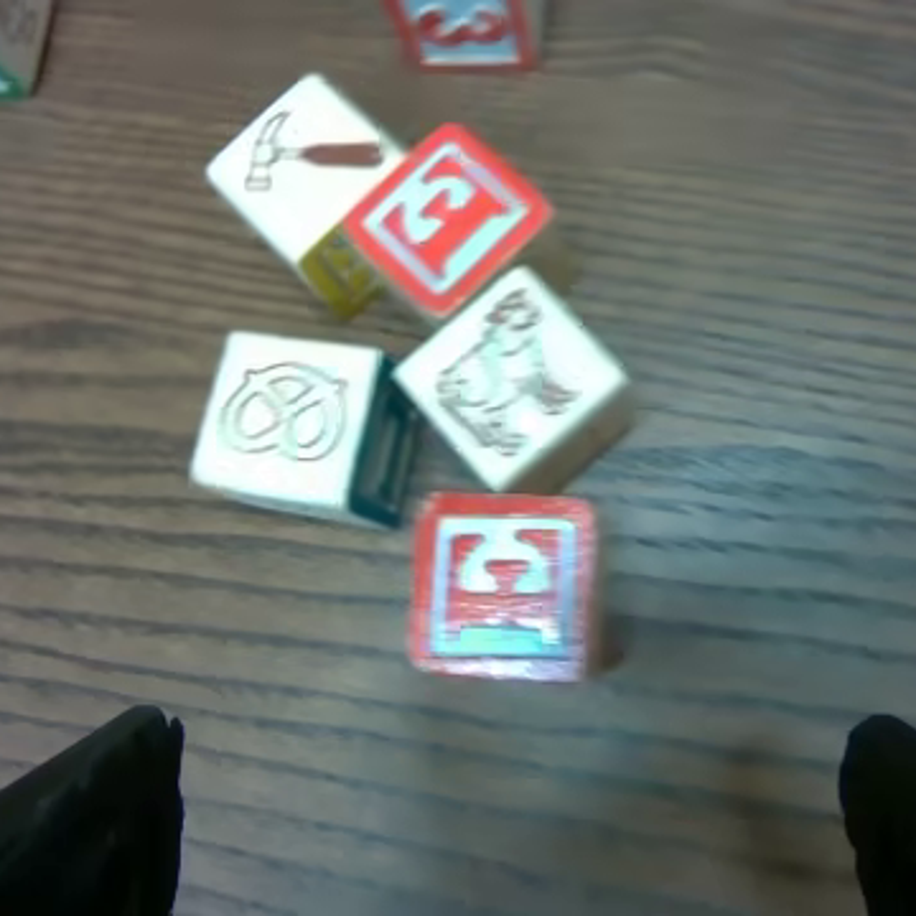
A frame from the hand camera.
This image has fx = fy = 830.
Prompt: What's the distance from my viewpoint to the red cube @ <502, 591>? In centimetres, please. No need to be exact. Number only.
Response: 13

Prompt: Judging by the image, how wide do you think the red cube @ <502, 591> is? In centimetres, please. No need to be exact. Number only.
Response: 3

